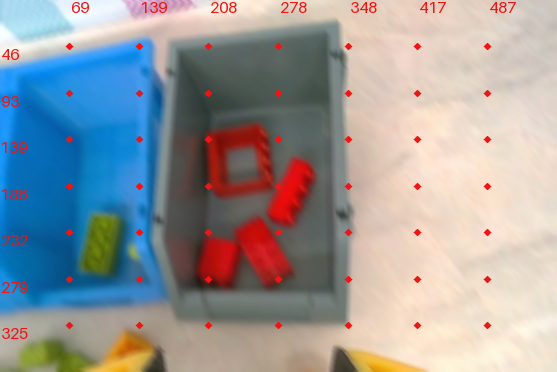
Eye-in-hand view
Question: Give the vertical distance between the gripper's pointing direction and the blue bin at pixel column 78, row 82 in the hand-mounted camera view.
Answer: Up by 2.5 cm

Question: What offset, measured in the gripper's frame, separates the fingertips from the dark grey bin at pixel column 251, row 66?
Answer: Right by 0.6 cm / up by 4.2 cm / forward by 32.9 cm

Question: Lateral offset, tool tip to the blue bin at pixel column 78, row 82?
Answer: Left by 17.2 cm

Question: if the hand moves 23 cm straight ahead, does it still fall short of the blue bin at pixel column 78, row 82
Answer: Yes

